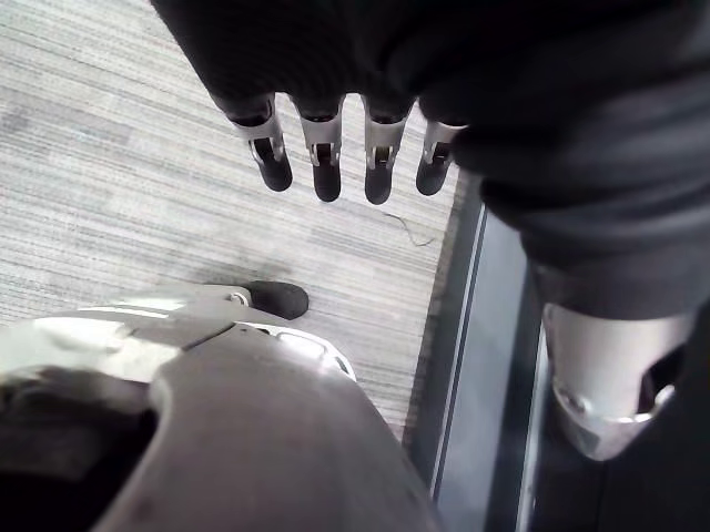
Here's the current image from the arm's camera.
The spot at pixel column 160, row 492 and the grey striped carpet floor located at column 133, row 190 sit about 58 cm from each other.
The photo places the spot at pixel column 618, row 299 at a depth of 7 cm.
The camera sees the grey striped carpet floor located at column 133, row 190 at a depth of 52 cm.
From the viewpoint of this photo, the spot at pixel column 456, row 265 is 59 cm away.
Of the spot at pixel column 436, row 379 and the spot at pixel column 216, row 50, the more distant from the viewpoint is the spot at pixel column 436, row 379.
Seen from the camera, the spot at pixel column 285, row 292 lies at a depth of 56 cm.
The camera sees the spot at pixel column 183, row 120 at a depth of 54 cm.
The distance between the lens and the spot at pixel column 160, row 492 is 6 cm.
